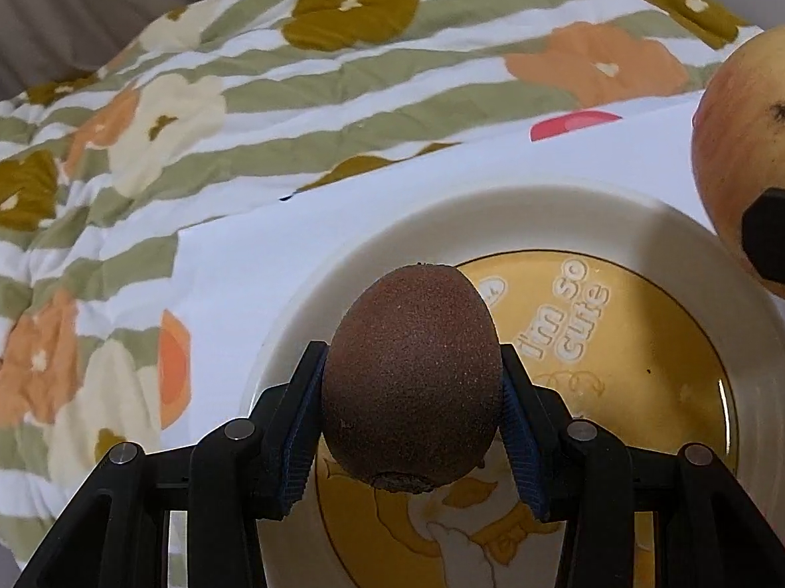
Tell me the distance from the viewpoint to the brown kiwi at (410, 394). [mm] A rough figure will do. 84 millimetres
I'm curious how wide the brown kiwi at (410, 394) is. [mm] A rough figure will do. 43 millimetres
